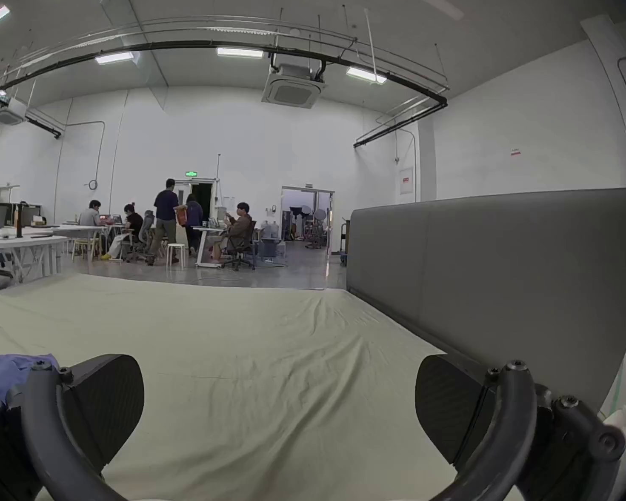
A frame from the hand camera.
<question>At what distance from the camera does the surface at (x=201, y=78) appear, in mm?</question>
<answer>5563 millimeters</answer>
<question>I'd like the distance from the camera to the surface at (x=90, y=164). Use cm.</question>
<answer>507.6 centimeters</answer>
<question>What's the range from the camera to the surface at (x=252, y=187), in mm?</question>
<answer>6877 millimeters</answer>
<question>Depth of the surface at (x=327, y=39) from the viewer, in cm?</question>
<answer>399.4 centimeters</answer>
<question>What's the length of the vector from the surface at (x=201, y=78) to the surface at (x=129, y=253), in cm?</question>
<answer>564.1 centimeters</answer>
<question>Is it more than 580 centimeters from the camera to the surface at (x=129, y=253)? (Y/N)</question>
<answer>N</answer>
